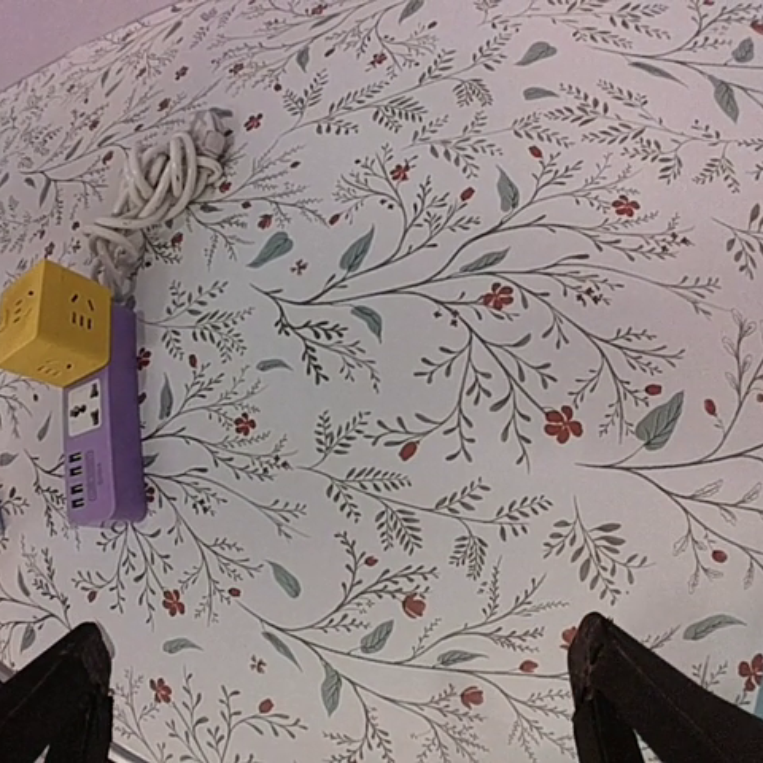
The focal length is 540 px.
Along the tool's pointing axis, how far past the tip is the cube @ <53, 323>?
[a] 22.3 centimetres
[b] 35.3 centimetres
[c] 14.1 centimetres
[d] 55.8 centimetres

a

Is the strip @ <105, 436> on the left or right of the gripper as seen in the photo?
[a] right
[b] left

b

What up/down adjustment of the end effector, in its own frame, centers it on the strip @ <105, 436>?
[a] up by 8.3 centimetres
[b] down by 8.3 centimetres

b

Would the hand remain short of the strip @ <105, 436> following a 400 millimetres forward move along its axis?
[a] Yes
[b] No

b

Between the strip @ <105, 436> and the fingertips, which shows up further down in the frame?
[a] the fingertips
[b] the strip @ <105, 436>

a

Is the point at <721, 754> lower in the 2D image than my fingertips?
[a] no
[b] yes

b

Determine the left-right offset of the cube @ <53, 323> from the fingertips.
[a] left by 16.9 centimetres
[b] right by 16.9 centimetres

a

